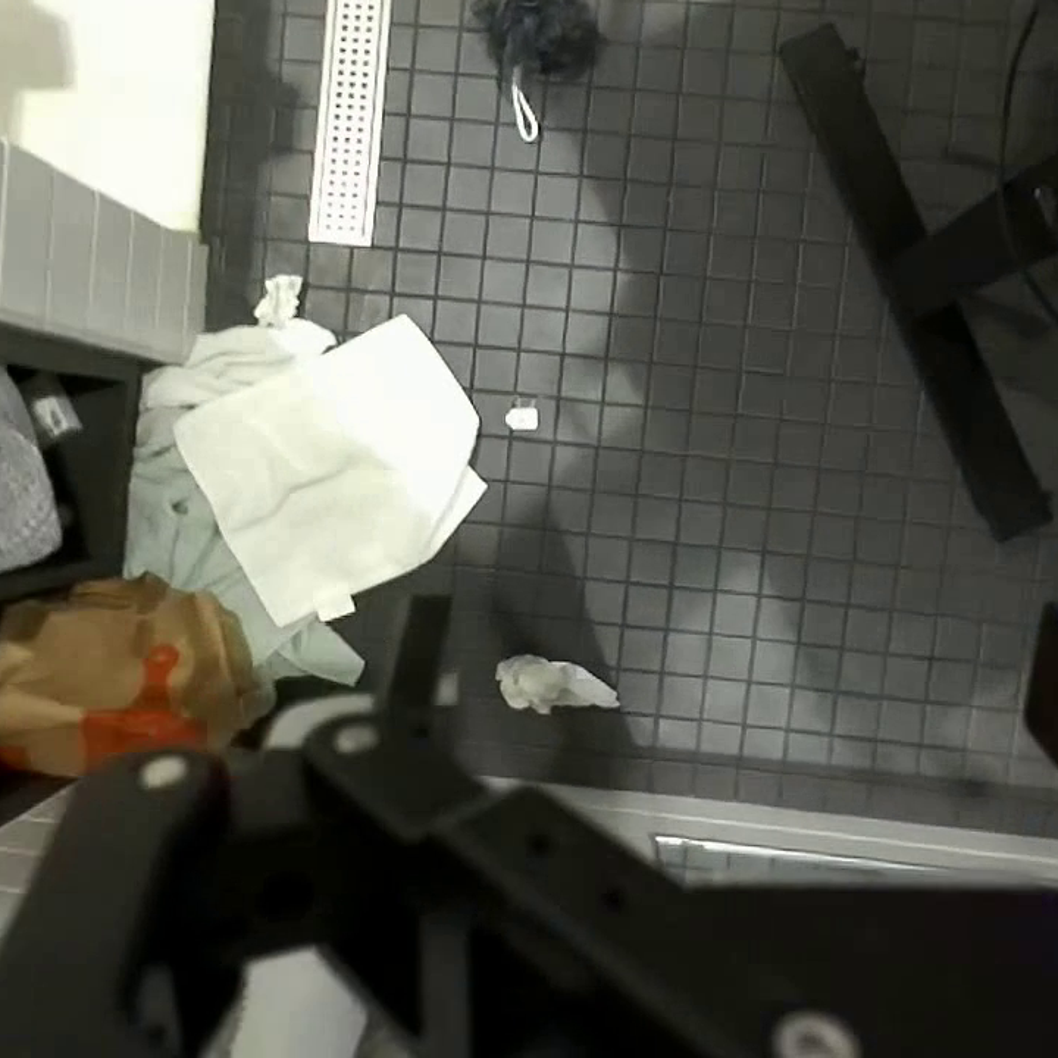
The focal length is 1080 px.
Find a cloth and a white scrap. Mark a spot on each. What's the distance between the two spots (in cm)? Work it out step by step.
Cloth: at (329, 450), depth ≈ 126.3 cm
White scrap: at (538, 681), depth ≈ 133.1 cm
Gap in the image plane ≈ 37.1 cm
Depth gap = 133.1 - 126.3 = 6.8 cm
Total distance = √(gap in the image plane² + depth gap²) = √(37.1² + 6.8²) = 37.7 cm
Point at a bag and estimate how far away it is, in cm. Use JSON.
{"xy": [119, 678], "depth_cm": 103.3}
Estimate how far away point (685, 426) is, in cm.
131.6
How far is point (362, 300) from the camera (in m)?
1.28
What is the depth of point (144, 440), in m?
1.21
